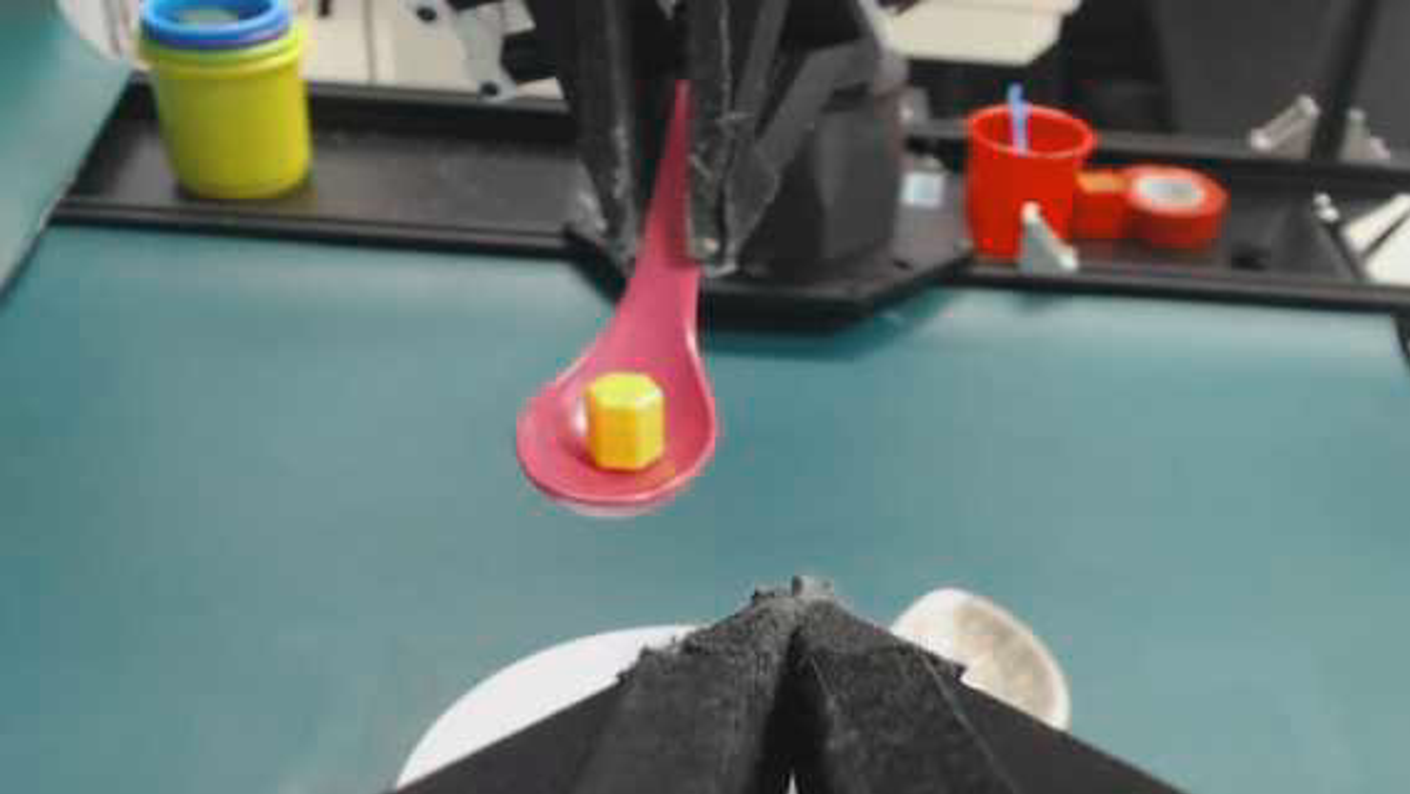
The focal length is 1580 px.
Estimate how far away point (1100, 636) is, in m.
0.56
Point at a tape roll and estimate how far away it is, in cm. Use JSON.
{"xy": [1172, 207], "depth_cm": 81.2}
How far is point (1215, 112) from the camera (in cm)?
131.8
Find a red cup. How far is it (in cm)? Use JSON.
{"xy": [1031, 174], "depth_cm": 79.2}
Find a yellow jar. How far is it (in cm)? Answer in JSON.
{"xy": [227, 102], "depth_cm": 73.2}
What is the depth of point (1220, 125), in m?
1.32
